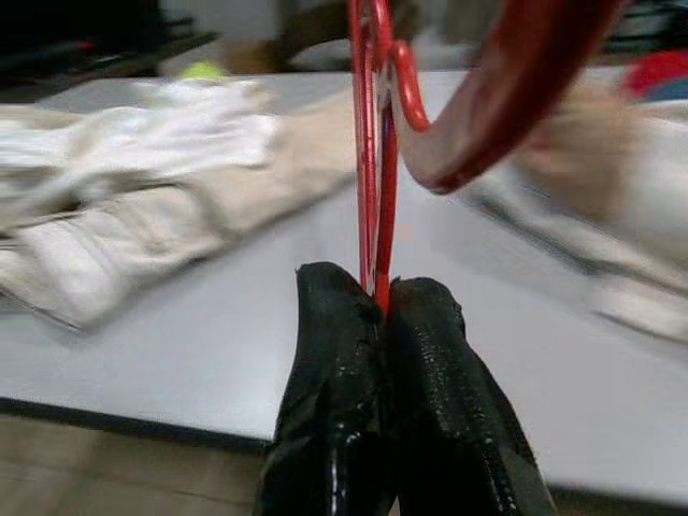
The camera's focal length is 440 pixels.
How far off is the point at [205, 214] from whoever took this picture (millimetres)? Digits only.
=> 289
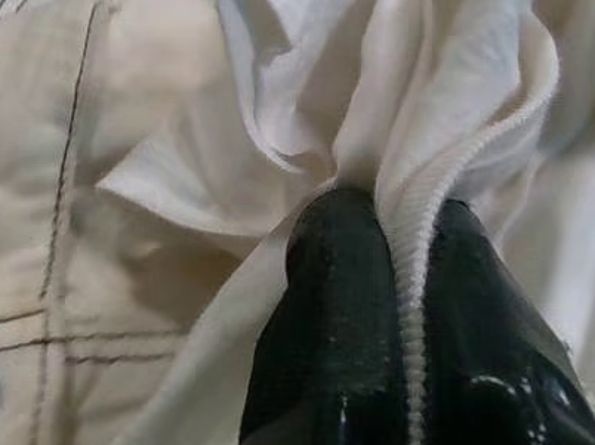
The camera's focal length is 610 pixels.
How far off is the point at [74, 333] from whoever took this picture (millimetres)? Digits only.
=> 114
